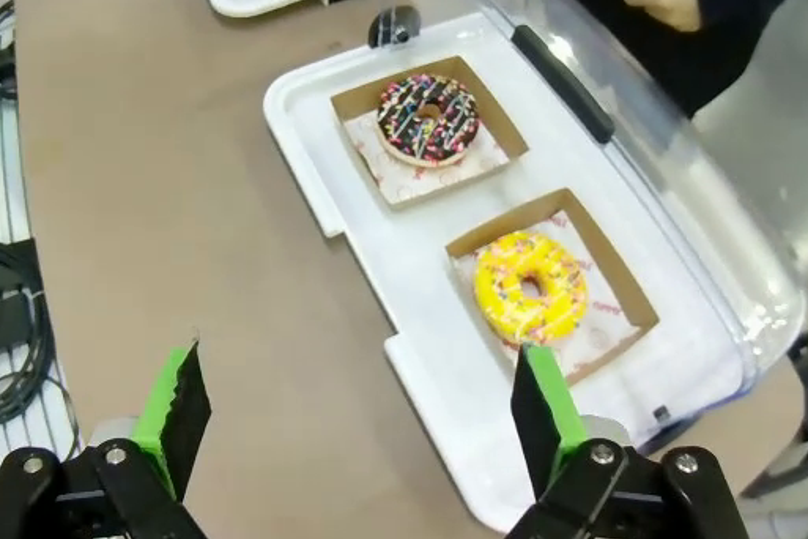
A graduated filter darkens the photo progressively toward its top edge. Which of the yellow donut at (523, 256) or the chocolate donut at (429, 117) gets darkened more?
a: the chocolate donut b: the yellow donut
a

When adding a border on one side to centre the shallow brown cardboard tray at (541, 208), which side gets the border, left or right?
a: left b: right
b

